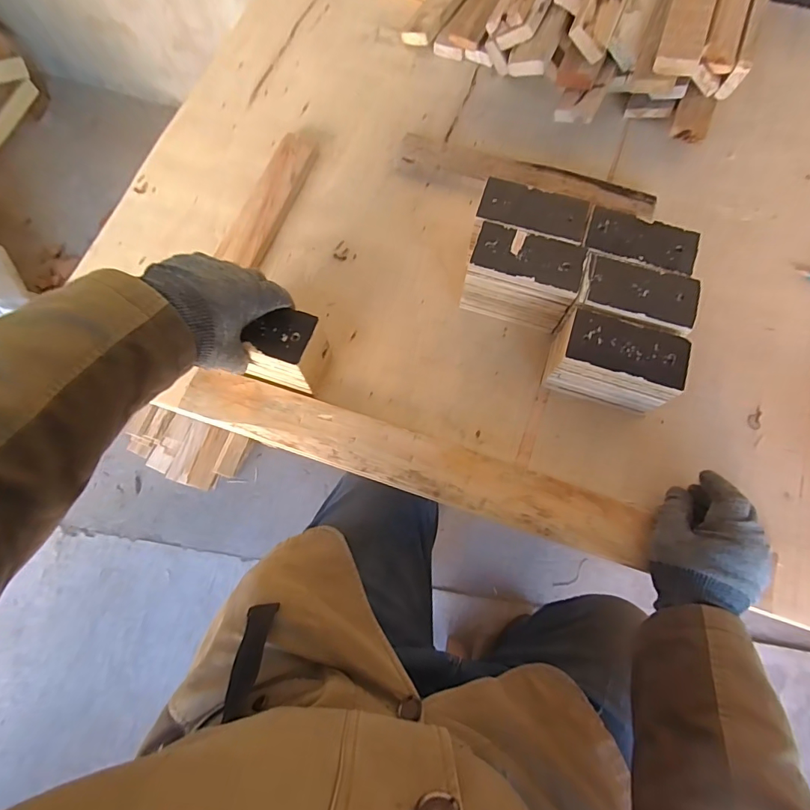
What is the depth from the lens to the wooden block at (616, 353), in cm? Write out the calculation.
Opposite edges: (551, 344), (686, 380)
Actual size across the view ≈ 15.1 cm
Size in the image = √((686 - 551)² + (380 - 344)²) = 140 px
Focal length ≈ 440 px
Distance from the camera = focal length × actual size / size in the image = 440 × 15.1 / 140 = 47.5 cm
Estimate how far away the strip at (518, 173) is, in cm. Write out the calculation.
Opposite edges: (400, 147), (655, 206)
Actual size across the view ≈ 35.2 cm
Size in the image = √((655 - 400)² + (206 - 147)²) = 262 px
Distance from the camera = focal length × actual size / size in the image = 440 × 35.2 / 262 = 59.1 cm
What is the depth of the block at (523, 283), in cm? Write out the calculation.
Opposite edges: (468, 263), (578, 293)
Actual size across the view ≈ 13.1 cm
Size in the image = √((578 - 468)² + (293 - 263)²) = 114 px
Distance from the camera = focal length × actual size / size in the image = 440 × 13.1 / 114 = 50.6 cm
